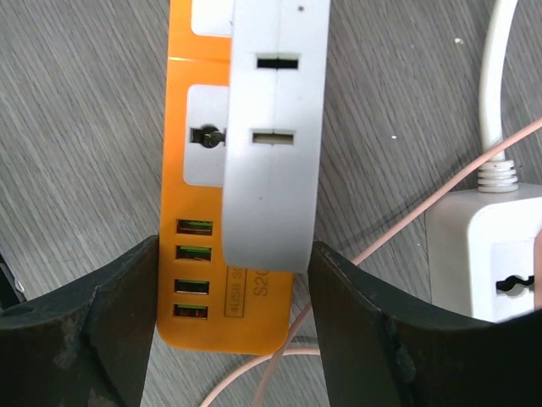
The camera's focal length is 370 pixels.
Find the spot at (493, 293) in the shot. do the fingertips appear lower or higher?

higher

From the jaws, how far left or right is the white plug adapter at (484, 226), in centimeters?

9 cm right

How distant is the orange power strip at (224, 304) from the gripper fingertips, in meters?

0.03 m

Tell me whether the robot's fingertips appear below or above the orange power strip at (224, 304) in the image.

above

